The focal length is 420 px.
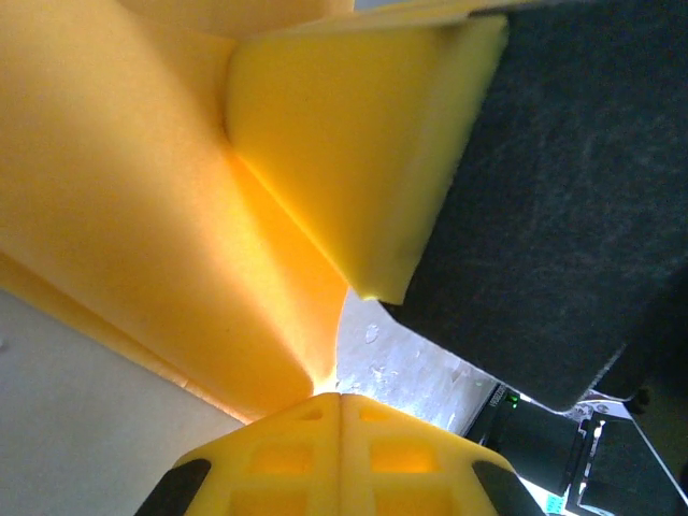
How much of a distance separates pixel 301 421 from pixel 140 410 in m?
0.027

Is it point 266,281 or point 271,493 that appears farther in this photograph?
point 266,281

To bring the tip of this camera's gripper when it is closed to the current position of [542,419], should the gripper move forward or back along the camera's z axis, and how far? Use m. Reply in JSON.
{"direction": "forward", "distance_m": 0.243}

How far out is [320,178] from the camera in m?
0.054

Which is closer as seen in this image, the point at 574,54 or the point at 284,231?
the point at 574,54

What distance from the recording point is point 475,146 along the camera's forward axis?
0.042 m

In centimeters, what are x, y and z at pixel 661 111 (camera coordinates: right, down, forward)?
(3.0, -1.4, 3.8)

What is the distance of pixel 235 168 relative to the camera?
2.77 inches

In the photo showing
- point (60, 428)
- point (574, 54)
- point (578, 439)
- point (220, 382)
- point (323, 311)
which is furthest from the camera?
point (578, 439)

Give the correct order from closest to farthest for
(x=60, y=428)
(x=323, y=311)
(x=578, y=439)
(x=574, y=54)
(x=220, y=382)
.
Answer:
(x=574, y=54) < (x=60, y=428) < (x=220, y=382) < (x=323, y=311) < (x=578, y=439)

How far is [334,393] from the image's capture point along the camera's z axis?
3.53 inches

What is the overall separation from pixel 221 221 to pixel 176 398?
0.032 meters

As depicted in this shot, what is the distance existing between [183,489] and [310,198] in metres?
0.043

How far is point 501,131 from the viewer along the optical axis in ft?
0.135

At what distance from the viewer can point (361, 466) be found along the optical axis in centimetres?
6.2

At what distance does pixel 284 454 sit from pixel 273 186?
45 millimetres

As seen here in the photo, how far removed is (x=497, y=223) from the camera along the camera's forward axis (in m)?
0.046

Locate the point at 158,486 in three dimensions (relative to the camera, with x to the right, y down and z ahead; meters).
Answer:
(-0.024, 0.031, 0.057)

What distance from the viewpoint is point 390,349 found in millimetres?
149

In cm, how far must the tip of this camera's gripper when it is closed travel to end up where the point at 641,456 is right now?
30.8

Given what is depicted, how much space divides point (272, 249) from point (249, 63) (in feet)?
0.117

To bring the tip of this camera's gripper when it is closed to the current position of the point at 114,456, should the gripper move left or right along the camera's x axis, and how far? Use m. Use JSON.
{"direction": "left", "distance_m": 0.036}

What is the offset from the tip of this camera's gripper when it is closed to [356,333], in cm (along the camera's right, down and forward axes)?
(0.5, -1.3, 3.1)

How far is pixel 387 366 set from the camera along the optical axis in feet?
0.493

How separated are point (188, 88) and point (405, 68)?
1.32 inches

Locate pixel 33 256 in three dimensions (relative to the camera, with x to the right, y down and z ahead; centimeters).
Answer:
(-3.6, -0.1, 5.0)
